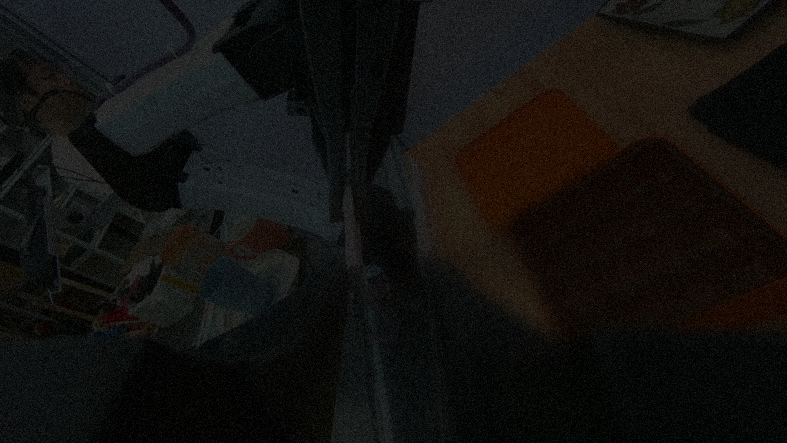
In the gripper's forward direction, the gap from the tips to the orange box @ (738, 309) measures 0.055m.
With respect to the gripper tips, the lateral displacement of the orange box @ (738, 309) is 0.264m right.
